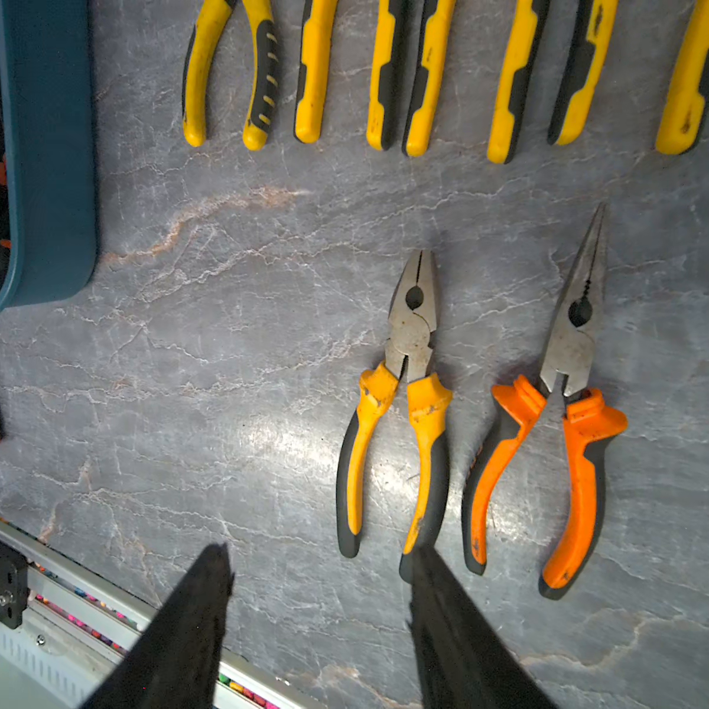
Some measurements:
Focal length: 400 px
what's the side-to-side gap from the fingers to the pliers @ (407, 363)
In cm, please. -> right: 4.7
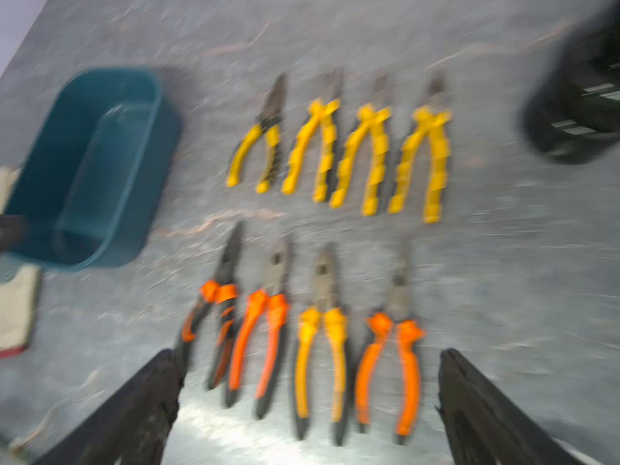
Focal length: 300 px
what's the side-to-side gap from the fingers to the pliers @ (268, 121)
In cm, please. -> left: 5.0
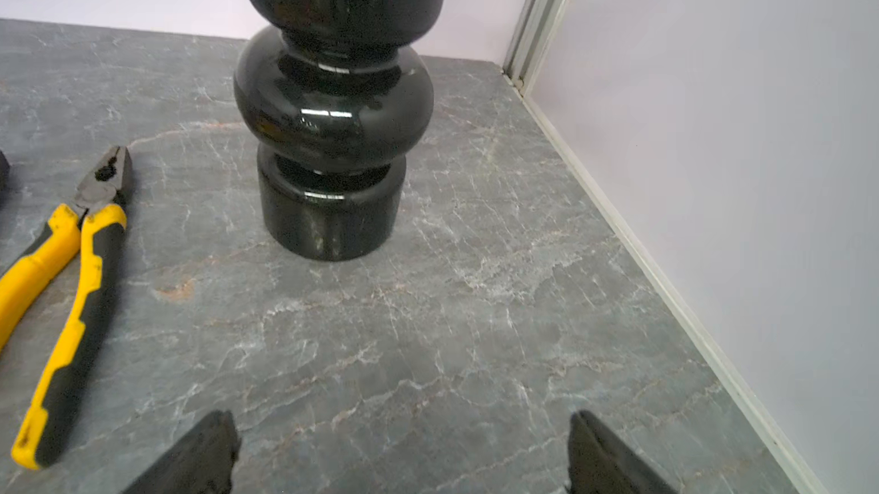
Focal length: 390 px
what's the side-to-side gap from the fingers to the pliers @ (86, 224)
In cm, please. -> left: 17.0
